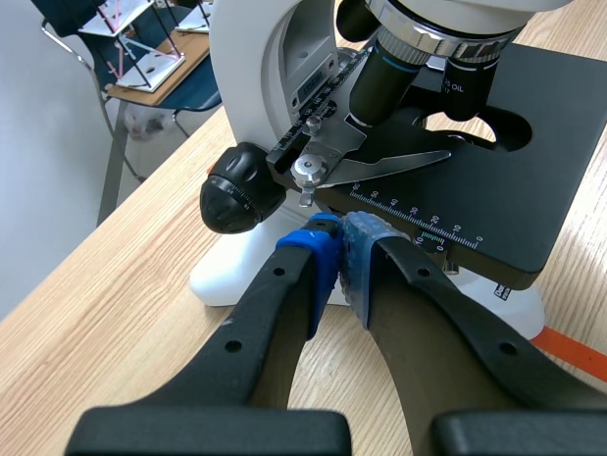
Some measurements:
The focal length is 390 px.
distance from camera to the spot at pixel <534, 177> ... 167 millimeters
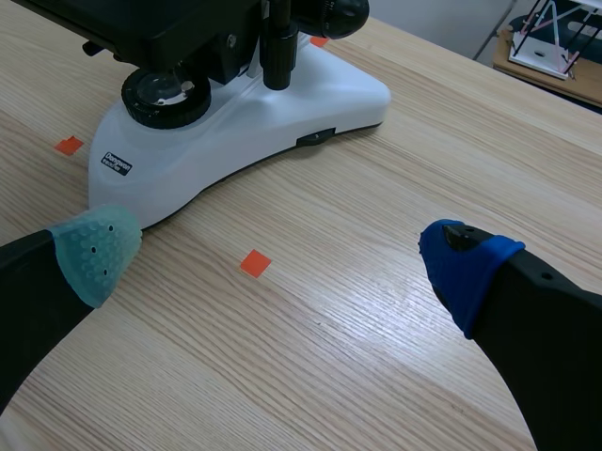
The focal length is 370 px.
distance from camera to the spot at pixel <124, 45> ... 167 millimeters
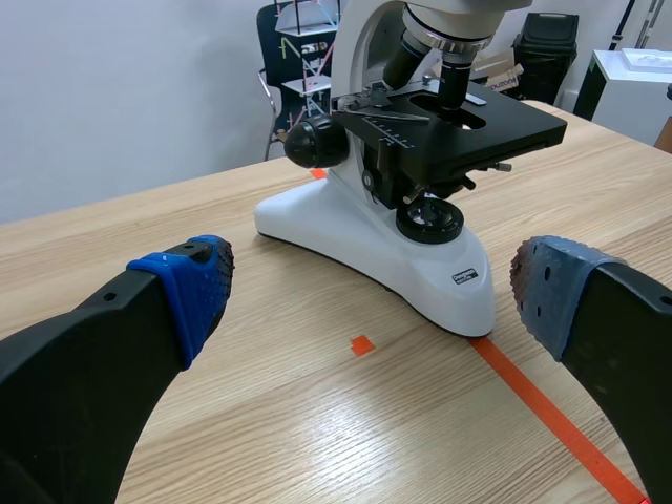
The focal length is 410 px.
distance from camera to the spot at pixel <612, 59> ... 1991 millimeters
